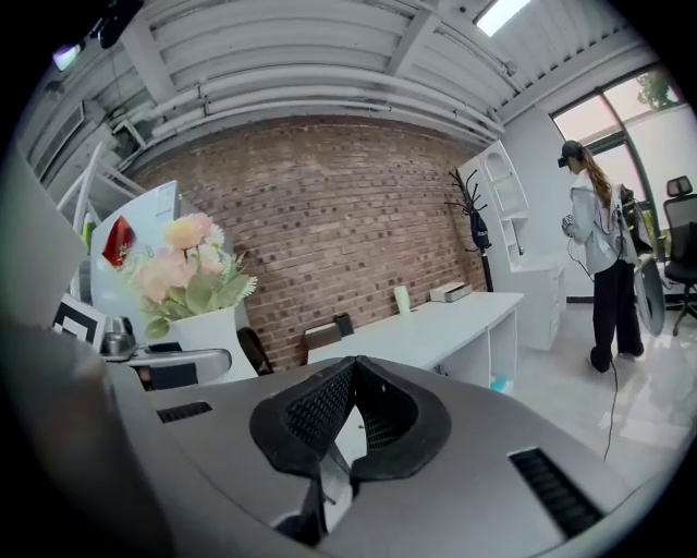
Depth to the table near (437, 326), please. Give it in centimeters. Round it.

78 cm.

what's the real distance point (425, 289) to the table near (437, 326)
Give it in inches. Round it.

20 in.

